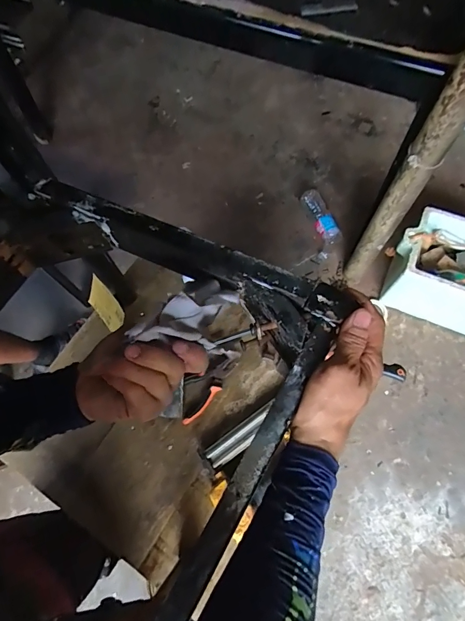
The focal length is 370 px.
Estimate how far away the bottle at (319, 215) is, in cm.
143.4
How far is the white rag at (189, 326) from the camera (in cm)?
36.3
